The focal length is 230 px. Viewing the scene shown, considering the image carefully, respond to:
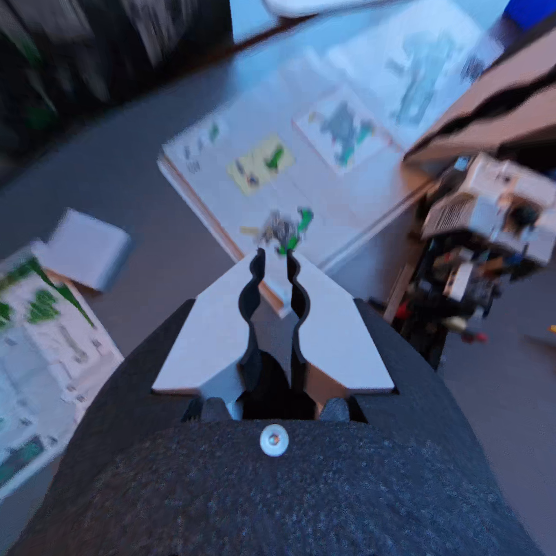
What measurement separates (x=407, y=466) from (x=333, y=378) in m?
0.024

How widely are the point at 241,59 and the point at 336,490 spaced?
1.097 ft

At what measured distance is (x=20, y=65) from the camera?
15.9 centimetres

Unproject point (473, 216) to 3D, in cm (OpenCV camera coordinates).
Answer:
(12.2, -3.9, 14.6)

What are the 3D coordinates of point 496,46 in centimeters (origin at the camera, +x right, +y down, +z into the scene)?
(24.6, -26.0, 26.2)

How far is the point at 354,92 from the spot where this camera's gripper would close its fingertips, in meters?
0.203

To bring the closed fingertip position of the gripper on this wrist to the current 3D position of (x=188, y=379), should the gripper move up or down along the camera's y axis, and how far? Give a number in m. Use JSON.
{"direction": "down", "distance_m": 0.043}

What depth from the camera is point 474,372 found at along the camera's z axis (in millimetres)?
188

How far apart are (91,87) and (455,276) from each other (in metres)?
0.318

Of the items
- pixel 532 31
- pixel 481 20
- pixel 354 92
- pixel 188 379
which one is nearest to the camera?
pixel 188 379

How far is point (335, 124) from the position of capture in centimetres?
21.5

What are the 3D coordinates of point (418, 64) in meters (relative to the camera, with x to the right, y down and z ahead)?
(0.149, -0.228, 0.249)

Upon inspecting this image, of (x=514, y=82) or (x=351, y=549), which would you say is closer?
(x=351, y=549)

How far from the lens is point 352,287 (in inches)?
7.82

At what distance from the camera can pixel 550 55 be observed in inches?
5.93

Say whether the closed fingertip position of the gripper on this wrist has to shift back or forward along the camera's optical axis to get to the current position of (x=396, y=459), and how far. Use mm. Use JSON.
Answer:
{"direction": "back", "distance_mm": 106}

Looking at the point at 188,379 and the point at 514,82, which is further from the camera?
the point at 514,82

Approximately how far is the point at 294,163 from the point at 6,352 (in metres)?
0.274

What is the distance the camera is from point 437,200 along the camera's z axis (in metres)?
0.190

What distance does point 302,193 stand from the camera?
20.9 cm

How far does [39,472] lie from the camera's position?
161 millimetres

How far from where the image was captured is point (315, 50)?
0.247 metres

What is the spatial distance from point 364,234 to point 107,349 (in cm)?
22.7

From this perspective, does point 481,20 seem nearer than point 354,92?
No

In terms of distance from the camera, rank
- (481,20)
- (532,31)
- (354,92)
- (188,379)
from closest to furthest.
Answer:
(188,379)
(532,31)
(354,92)
(481,20)

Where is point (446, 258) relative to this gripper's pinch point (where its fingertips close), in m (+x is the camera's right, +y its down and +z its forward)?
(0.115, 0.001, 0.007)

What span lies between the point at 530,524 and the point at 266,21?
0.501 meters
